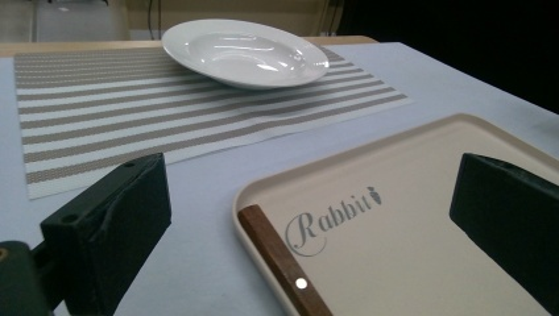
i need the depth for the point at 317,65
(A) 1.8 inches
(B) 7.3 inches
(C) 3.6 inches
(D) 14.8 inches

D

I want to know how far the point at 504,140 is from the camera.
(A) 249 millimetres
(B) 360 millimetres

B

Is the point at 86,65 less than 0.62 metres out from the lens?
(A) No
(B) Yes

B

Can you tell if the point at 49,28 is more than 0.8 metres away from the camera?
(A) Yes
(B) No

A

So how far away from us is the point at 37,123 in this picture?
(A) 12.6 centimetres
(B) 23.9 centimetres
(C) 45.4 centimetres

B

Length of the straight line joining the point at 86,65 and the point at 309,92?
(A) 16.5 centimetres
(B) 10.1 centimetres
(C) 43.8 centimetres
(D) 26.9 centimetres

D

